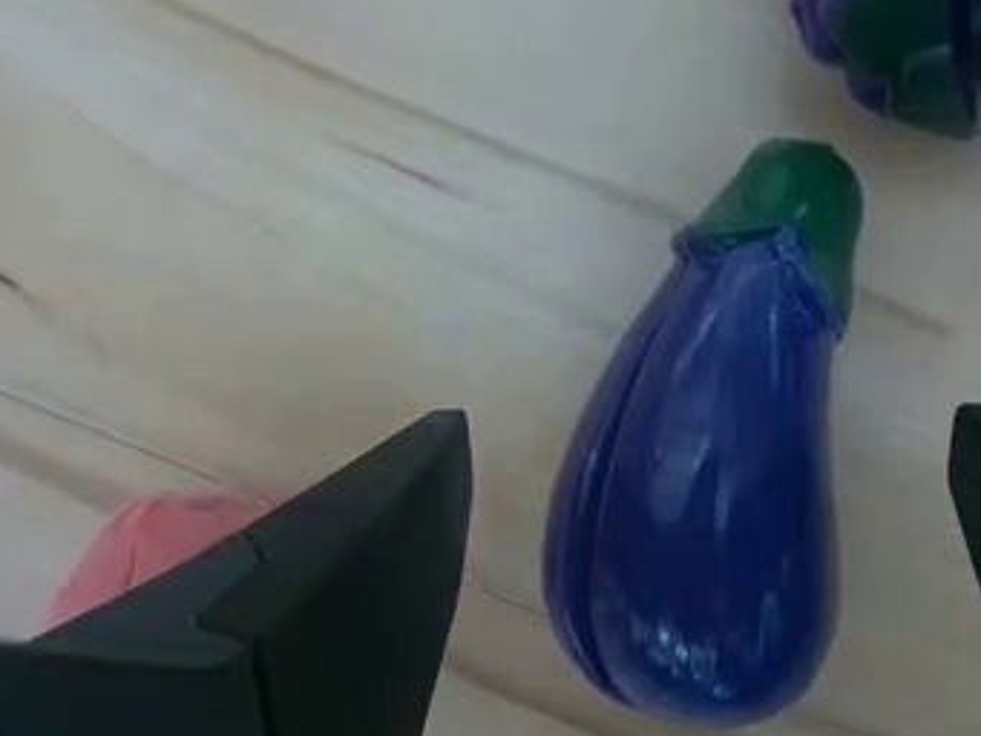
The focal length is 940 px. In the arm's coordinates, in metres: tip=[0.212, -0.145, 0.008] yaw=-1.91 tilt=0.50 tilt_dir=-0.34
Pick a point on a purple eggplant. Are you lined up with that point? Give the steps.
Purple eggplant: pixel (694, 490)
Going straight down, the gripper lands at: (716, 444)
Offset right in the image ≈ -0.004 m
Offset up in the image ≈ -0.004 m
Image right, in the arm's axes = (cos(yaw), sin(yaw)) = (cos(-1.91), sin(-1.91)) = (-0.333, -0.943)
Image up, in the arm's axes = (-sin(yaw), cos(yaw)) = (0.943, -0.333)
Move = offset right * image right + offset up * image up = -0.004 * (-0.333, -0.943) + (-0.004) * (0.943, -0.333) = (-0.002, 0.005) m
Goal = tip + move = (0.212, -0.145) + (-0.002, 0.005) = (0.210, -0.140) m
Distance to move = sqrt((-0.002)^2 + 0.005^2) = 0.005 m
Lined up (within 0.02 m)? 0.005 < 0.02, so yes
